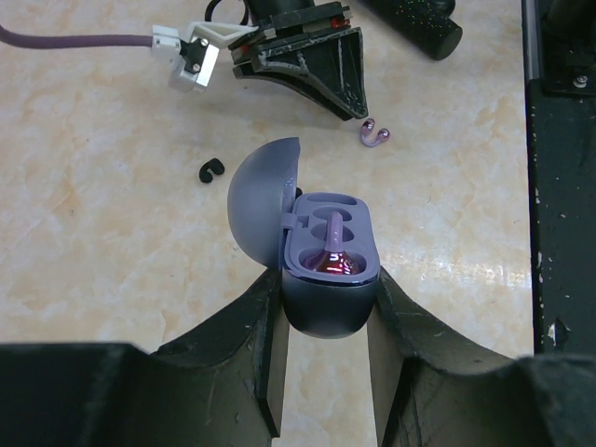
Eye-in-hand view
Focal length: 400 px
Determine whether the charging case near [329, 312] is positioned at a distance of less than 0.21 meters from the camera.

yes

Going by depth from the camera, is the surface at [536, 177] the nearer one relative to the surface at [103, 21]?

yes

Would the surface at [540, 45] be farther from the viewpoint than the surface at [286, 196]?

yes

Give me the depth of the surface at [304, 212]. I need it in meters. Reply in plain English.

In this image, the depth of the surface at [304, 212] is roughly 0.132 meters.

